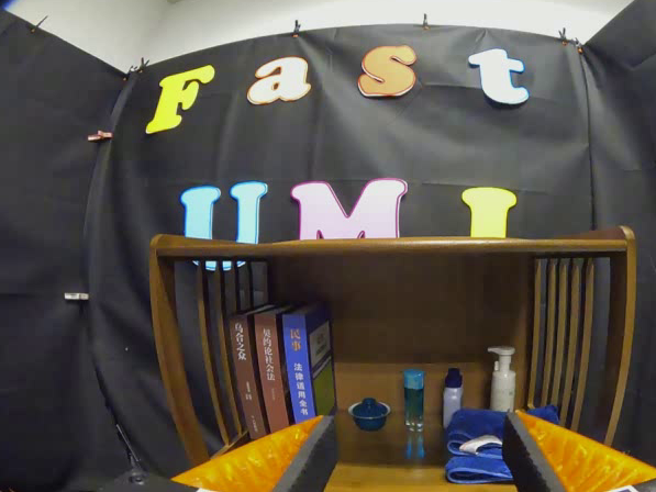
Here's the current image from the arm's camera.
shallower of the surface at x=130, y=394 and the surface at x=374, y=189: the surface at x=374, y=189
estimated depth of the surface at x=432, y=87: 102cm
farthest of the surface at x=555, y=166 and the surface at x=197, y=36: the surface at x=197, y=36
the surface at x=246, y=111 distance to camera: 115cm
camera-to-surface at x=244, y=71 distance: 118cm
